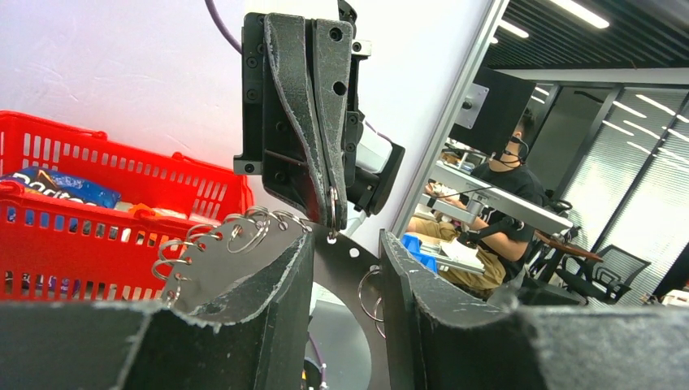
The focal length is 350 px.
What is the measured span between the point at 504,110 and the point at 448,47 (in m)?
0.264

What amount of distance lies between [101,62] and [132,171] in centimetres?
21.8

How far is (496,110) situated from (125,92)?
87.9 centimetres

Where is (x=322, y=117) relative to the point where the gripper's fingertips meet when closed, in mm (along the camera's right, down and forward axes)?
(-13, -59, 33)

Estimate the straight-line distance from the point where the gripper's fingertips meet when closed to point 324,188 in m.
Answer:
0.027

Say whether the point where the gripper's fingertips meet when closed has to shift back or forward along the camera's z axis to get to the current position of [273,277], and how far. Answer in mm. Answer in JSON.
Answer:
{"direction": "back", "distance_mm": 53}

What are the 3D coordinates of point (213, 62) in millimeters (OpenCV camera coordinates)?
(-281, -274, 716)

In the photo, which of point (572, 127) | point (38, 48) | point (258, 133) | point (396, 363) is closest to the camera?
point (396, 363)

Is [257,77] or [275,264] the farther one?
[257,77]

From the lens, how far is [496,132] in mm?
943

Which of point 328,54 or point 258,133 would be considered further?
point 258,133

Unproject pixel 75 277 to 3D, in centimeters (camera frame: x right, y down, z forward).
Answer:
(-39.3, 11.7, 49.7)

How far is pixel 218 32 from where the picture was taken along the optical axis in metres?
0.699

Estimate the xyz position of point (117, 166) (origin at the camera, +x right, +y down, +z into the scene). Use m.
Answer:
(-0.475, -0.059, 0.710)

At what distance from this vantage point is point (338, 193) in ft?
0.526

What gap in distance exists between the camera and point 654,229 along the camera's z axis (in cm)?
355.1

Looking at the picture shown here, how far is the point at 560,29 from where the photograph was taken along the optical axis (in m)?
3.828

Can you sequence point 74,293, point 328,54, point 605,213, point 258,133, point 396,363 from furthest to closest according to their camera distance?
point 605,213 > point 74,293 > point 258,133 > point 328,54 > point 396,363

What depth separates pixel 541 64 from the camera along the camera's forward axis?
16.200ft

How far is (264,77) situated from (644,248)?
180.60 inches

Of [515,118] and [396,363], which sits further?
[515,118]

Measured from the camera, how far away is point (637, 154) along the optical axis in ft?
12.909

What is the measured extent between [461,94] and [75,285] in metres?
0.807

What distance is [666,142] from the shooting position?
374.4 centimetres

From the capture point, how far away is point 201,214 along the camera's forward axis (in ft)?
2.554

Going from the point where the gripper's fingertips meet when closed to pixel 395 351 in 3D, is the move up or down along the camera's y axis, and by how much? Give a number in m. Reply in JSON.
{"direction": "down", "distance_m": 0.023}

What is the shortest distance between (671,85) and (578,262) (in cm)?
212.3
